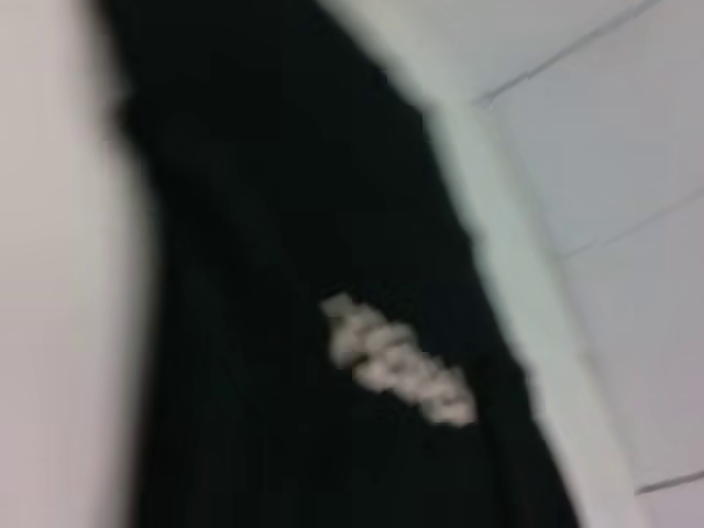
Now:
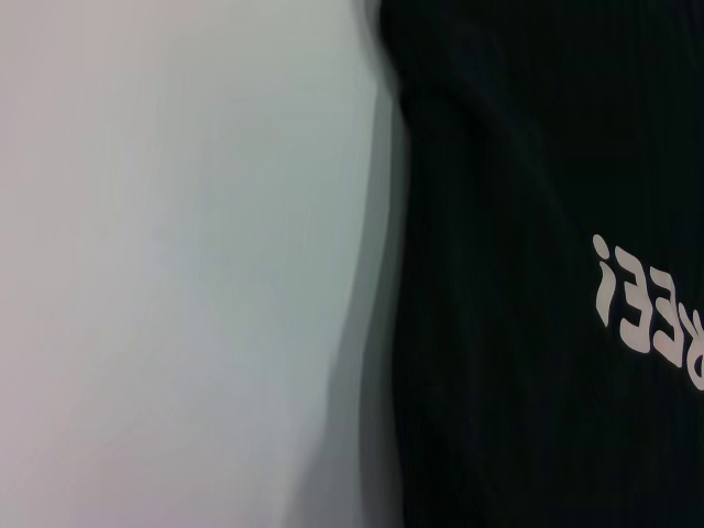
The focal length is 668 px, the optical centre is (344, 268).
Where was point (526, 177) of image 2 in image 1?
[235, 256]
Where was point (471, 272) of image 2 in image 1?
[190, 329]
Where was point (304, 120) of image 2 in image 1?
[24, 207]
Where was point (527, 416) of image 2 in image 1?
[250, 445]
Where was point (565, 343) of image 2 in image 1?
[284, 389]
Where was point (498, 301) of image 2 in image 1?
[218, 353]
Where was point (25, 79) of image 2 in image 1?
out of view
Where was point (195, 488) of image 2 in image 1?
out of view
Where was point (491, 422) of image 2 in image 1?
[215, 449]
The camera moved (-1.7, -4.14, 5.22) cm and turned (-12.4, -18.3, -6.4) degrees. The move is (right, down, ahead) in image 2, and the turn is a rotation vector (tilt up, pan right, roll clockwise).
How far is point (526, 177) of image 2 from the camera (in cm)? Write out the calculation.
Same point in image 1: (235, 256)
Lens distortion: small
Without the rotation = (235, 256) rotated by (12.4, 18.3, 6.4) degrees = (461, 107)
Parallax in y = 107 − 177 = -70 px
Pixels from centre = 107 − 268 = -161 px
Depth = (focal length × move down − pixels from centre × move ahead) ÷ parallax = (668 × (-4.14) − (-161) × 5.22) ÷ (-70) = (-2765.52 − (-840.42)) ÷ (-70) = -1925.1 ÷ (-70) = 27.5 cm
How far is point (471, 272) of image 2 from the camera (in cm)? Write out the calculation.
Same point in image 1: (190, 329)
Lens distortion: small
Without the rotation = (190, 329) rotated by (12.4, 18.3, 6.4) degrees = (409, 178)
Parallax in y = 178 − 272 = -94 px
Pixels from centre = 178 − 268 = -90 px
Depth = (focal length × move down − pixels from centre × move ahead) ÷ parallax = (668 × (-4.14) − (-90) × 5.22) ÷ (-94) = (-2765.52 − (-469.8)) ÷ (-94) = -2295.72 ÷ (-94) = 24.4 cm
